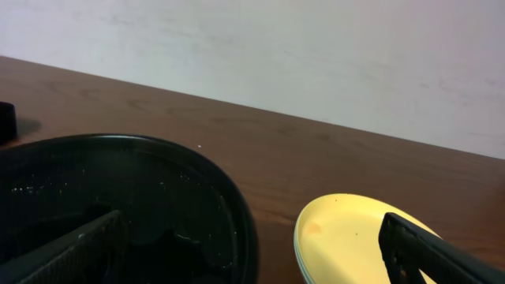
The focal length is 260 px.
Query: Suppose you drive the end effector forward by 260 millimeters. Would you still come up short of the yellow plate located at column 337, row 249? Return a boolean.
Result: False
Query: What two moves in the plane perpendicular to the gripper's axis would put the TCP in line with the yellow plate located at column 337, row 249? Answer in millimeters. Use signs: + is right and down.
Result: 99, 163
